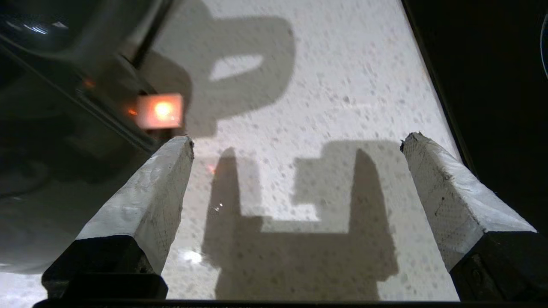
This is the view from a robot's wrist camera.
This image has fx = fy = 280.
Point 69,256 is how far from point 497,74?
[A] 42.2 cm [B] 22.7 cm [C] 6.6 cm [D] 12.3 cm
B
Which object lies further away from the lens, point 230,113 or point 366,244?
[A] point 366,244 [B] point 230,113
B
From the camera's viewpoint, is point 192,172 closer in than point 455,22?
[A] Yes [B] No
A
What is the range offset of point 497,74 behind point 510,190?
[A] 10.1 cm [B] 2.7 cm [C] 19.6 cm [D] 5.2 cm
B
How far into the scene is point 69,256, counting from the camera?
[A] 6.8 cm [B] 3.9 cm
A
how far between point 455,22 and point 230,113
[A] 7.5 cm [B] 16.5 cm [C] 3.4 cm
B
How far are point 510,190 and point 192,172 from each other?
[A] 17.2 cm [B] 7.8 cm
A
